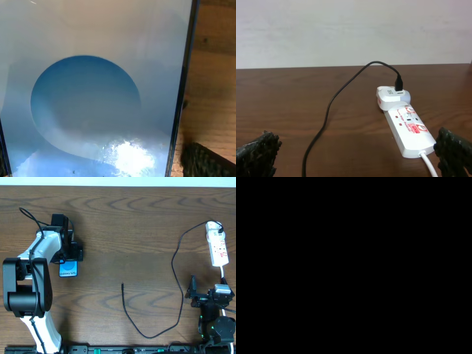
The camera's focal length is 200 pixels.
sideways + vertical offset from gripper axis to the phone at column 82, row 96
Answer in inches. Correction is 0.2 inches to the left and 1.3 inches up.
